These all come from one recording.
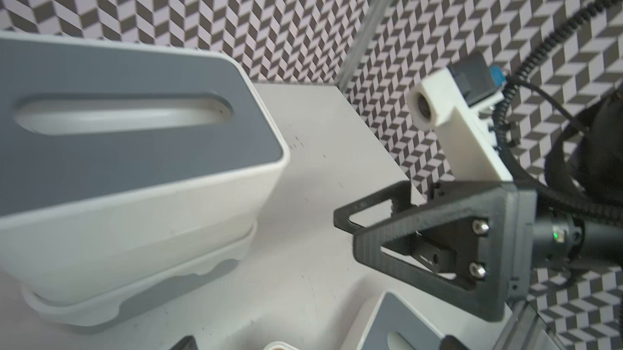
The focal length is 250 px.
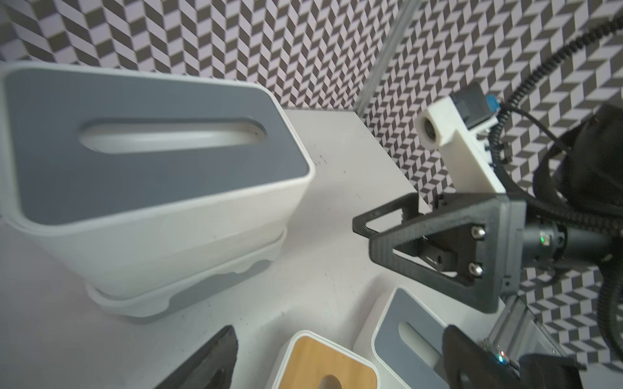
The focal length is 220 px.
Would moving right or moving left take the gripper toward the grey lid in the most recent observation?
left
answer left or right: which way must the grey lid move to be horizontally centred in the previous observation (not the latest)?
right
